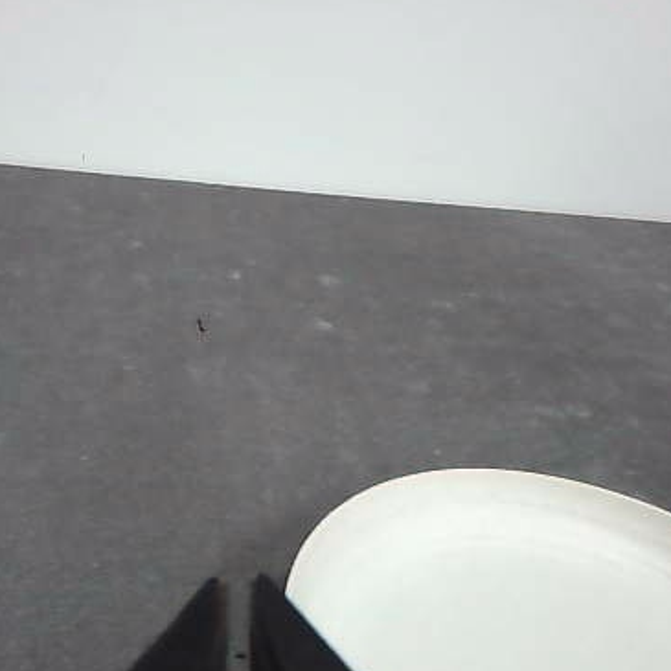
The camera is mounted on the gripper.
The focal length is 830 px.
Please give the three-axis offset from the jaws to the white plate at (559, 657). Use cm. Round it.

11cm right, then 12cm down, then 14cm forward

